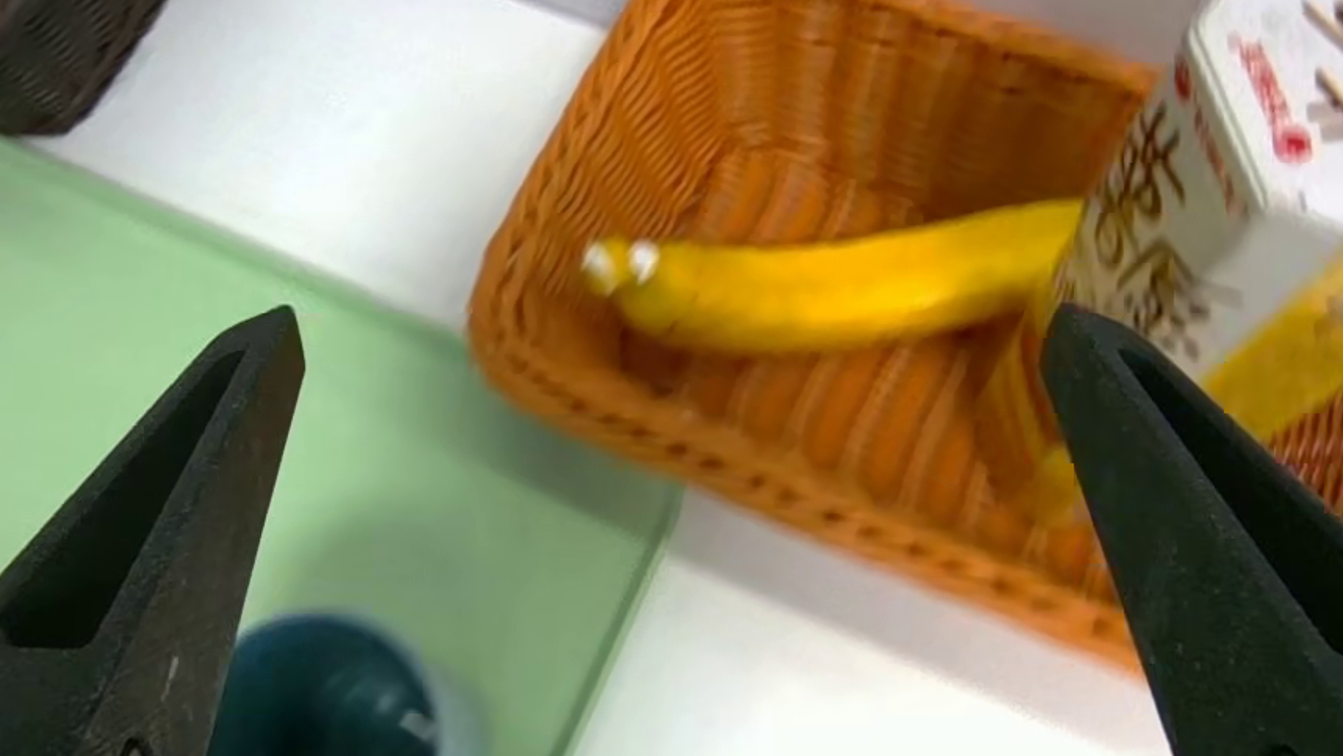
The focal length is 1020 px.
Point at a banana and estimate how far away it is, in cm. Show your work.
Position in the image: (924, 279)
Edges: (831, 243), (840, 348)
Apparent size = sqrt((840 - 831)^2 + (348 - 243)^2) = 105 px
Physical size: about 3.8 cm
Distance = focal length * physical size / apparent size = 1020 * 3.8 / 105 = 36.9 cm
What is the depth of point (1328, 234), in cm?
17.2
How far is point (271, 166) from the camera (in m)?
0.447
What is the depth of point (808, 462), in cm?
38.2
